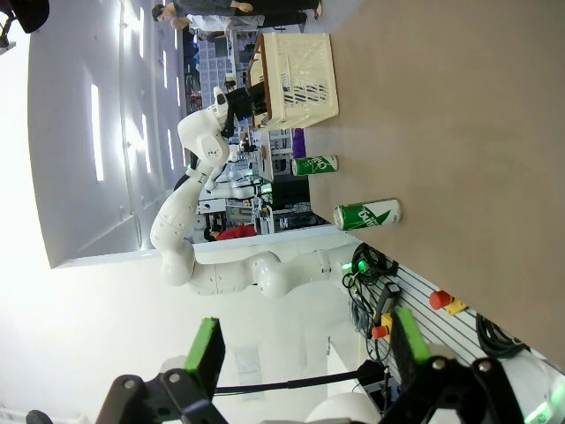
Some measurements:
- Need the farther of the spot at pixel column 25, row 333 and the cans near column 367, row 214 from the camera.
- the spot at pixel column 25, row 333
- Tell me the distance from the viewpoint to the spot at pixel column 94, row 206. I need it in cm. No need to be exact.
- about 278 centimetres
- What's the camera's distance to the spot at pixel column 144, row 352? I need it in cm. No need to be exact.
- about 201 centimetres
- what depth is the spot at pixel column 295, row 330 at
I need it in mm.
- about 2232 millimetres
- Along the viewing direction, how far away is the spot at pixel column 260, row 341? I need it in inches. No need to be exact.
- about 86 inches
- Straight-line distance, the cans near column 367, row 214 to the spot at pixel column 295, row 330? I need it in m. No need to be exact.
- about 1.82 metres
